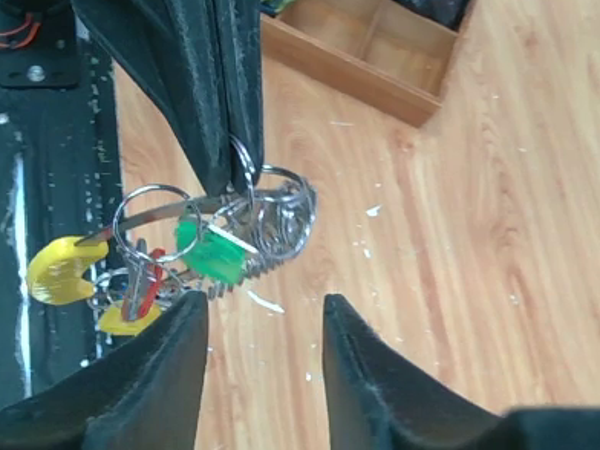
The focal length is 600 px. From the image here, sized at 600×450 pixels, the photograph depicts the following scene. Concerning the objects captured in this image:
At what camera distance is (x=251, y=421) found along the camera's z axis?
47.7 centimetres

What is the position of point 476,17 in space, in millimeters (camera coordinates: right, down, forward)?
(201, -236, 679)

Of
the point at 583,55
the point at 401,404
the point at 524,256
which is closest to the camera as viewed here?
the point at 401,404

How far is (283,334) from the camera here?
1.660 ft

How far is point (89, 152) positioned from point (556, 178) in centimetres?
47.0

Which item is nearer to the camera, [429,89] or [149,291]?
[149,291]

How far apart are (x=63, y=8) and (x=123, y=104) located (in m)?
0.106

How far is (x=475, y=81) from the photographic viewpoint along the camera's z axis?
0.648m

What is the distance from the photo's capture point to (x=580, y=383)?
1.844 feet

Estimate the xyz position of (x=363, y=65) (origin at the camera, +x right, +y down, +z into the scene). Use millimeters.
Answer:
(59, -149, 559)

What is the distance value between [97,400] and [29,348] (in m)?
0.419

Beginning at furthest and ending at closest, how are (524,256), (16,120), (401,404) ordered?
(524,256) → (16,120) → (401,404)

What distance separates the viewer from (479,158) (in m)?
0.617

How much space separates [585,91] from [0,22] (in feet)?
2.022

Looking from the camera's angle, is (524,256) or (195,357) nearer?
(195,357)

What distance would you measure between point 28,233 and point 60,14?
210 mm

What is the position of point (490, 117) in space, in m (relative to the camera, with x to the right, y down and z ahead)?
(0.203, -0.115, 0.638)

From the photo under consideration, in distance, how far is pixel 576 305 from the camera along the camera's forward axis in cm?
58.8

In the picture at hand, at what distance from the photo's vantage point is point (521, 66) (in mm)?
672

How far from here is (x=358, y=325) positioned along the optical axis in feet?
0.388

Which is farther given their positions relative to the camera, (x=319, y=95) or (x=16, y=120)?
(x=319, y=95)

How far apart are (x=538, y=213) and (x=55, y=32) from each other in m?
0.499

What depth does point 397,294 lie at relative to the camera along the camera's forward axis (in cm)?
54.5
